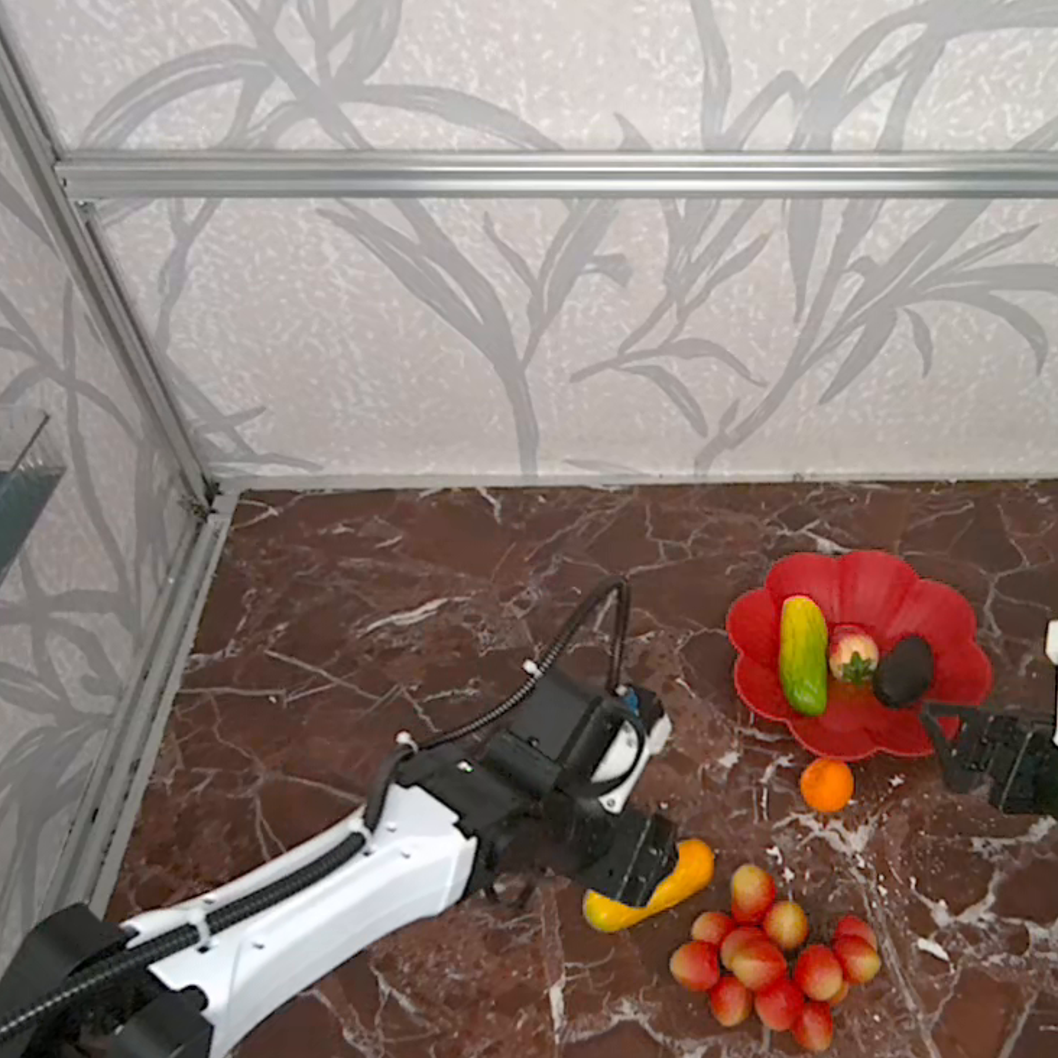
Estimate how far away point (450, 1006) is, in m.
0.867
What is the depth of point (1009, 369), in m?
1.175
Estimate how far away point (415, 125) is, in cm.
94.6
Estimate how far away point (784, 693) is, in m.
1.021
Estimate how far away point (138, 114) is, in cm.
93.3
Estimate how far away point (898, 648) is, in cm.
105.6
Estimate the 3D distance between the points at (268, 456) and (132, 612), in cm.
23.3
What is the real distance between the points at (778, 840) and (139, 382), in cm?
79.9
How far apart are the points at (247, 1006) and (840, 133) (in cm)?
84.4
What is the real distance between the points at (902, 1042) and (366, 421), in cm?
84.6
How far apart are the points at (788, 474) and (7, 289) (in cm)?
81.6
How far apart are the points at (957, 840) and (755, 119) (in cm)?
67.2
